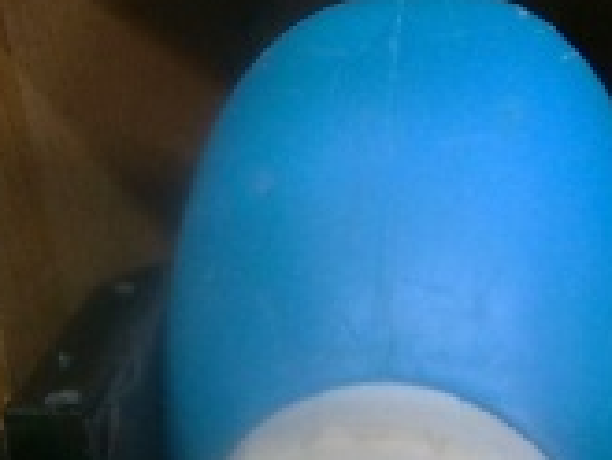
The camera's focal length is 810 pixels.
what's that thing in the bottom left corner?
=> it's a dark, boxy object with a few pale scuffs on it, but it's too blurry to say exactly what it is.
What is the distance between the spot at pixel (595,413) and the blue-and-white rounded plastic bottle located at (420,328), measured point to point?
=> About 18 mm apart.
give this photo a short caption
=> close-up of a rounded blue and white object
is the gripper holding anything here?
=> can't tell, no gripper in view
